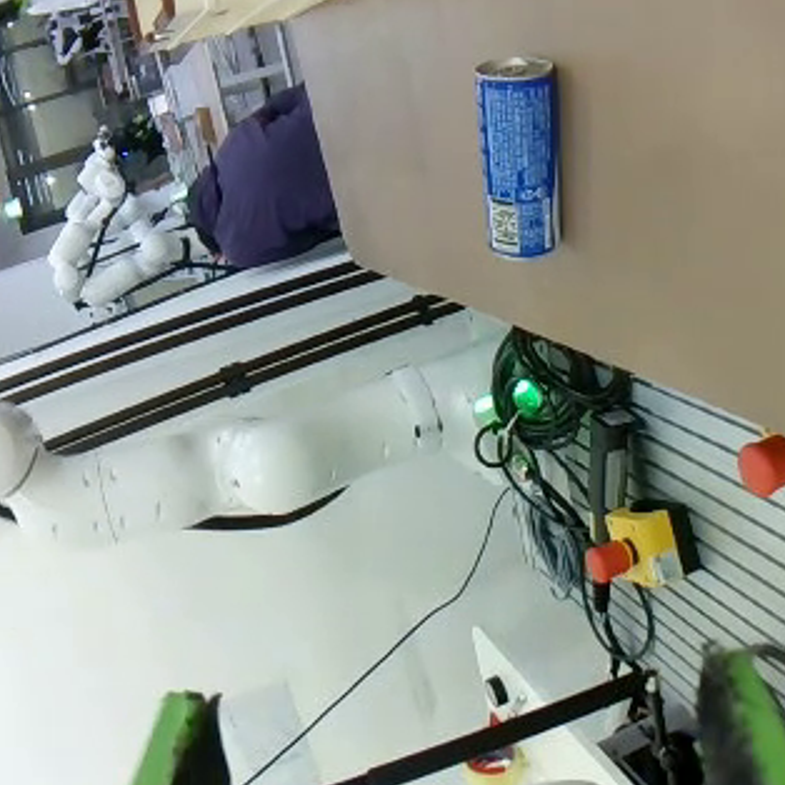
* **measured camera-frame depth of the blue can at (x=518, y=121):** 56.2 cm
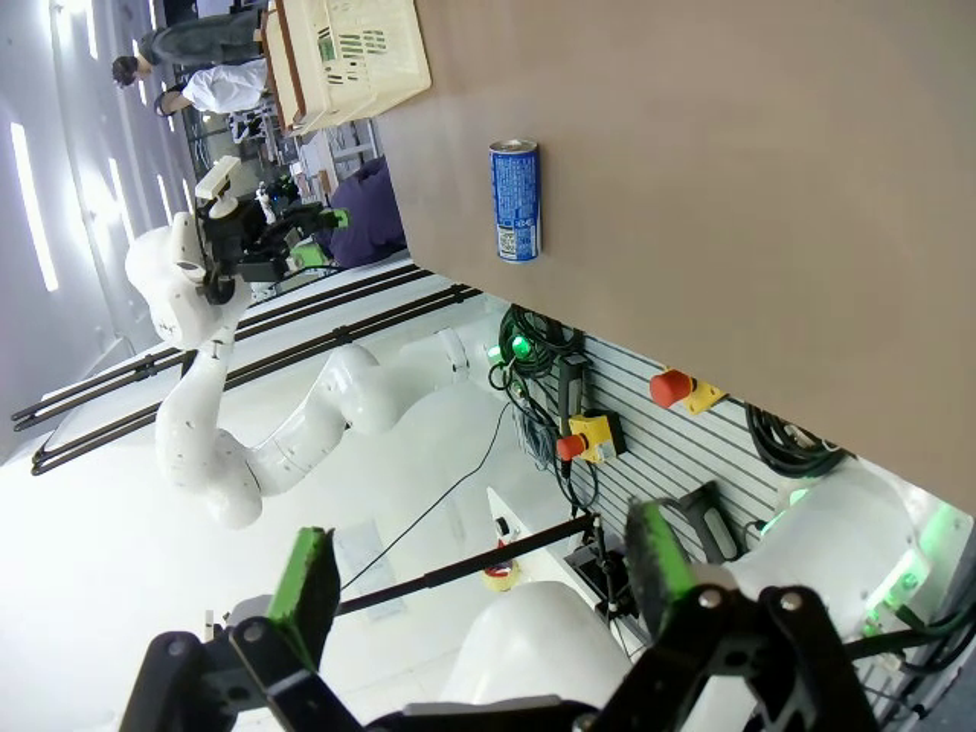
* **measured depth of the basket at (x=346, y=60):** 68.7 cm
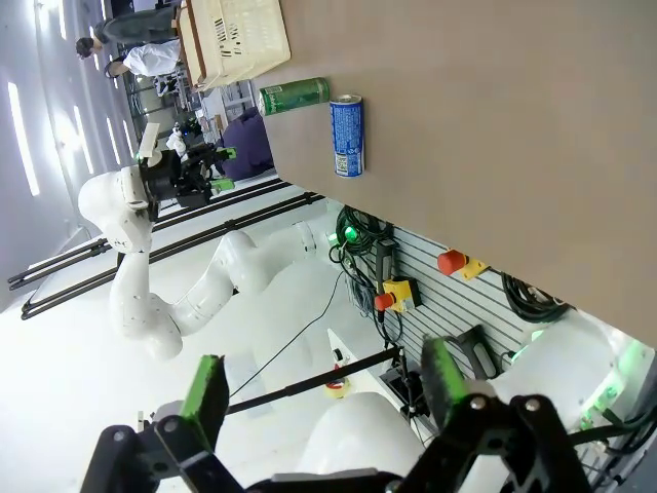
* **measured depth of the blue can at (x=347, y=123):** 56.4 cm
